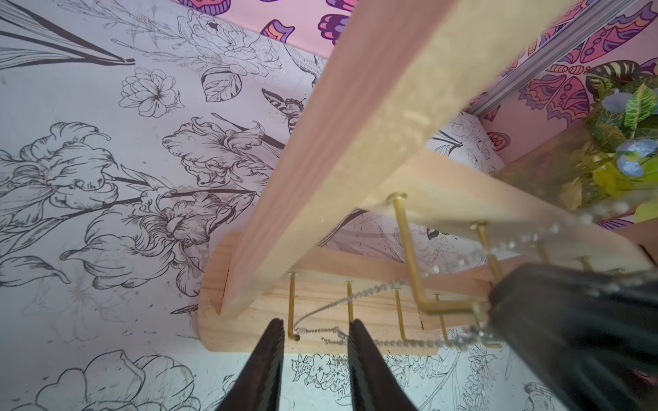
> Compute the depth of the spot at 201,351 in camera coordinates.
Estimated at 170 mm.
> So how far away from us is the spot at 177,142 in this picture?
230 mm.
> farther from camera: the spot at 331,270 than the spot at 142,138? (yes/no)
no
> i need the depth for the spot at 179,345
It's about 166 mm away.
